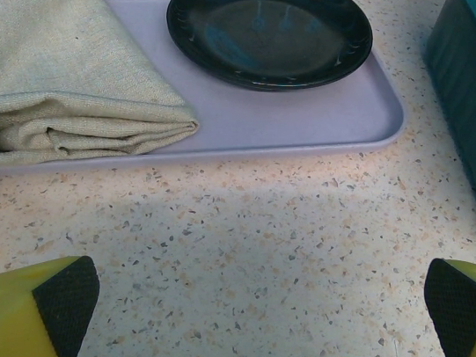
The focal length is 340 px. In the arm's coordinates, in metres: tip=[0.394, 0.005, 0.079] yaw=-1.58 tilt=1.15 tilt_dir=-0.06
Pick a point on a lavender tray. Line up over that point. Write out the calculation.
Lavender tray: at (326, 121)
Going straight down, the gripper lands at: (242, 330)
Gap right in the picture ≈ 0.049 m
Gap up in the picture ≈ 0.121 m
Picture right, in the arm's axes = (cos(yaw), sin(yaw)) = (cos(-1.58), sin(-1.58)) = (-0.009, -1.000)
Picture up, in the arm's axes = (-sin(yaw), cos(yaw)) = (1.000, -0.009)
Move = gap right × picture right + gap up × picture up = 0.049 × (-0.009, -1.000) + 0.121 × (1.000, -0.009) = (0.121, -0.050) m
Target = tip + move = (0.394, 0.005) + (0.121, -0.050) = (0.515, -0.045) m
Distance to move = √(0.121² + (-0.050)²) = 0.131 m
Already lined up (within 0.02 m)? 0.131 ≥ 0.02, so no
